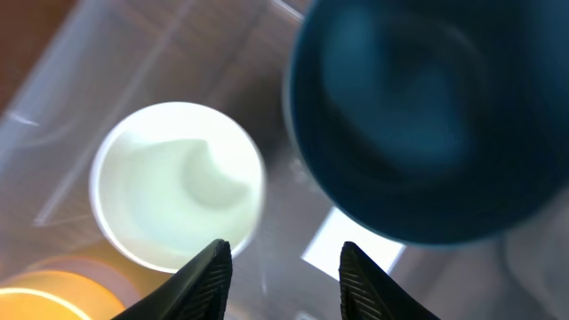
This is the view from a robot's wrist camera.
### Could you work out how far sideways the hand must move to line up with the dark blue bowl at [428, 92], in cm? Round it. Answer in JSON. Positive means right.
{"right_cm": 11}

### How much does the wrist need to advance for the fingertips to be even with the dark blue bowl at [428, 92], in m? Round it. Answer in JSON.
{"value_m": 0.15}

